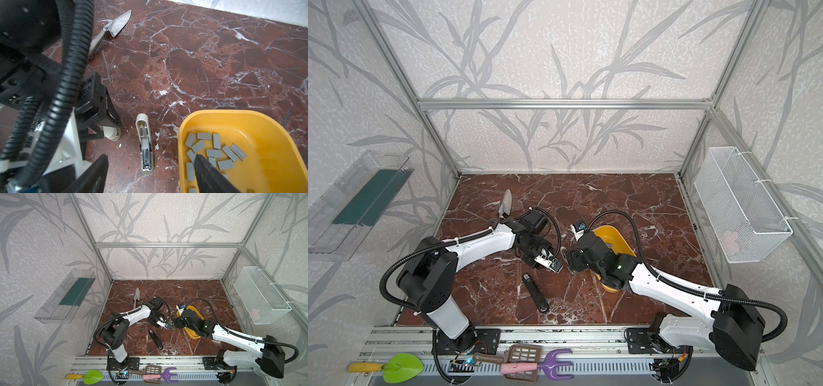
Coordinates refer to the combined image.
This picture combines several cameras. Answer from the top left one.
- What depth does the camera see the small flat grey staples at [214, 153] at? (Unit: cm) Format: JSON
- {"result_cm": 21.1}
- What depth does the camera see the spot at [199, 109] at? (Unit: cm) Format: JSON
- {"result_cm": 25.8}
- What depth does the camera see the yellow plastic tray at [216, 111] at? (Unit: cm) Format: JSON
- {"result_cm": 18.7}
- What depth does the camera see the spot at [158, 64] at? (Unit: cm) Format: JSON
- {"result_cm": 32.5}
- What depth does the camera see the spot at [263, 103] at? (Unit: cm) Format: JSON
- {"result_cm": 24.7}
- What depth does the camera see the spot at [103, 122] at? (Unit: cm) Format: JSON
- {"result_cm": 15.5}
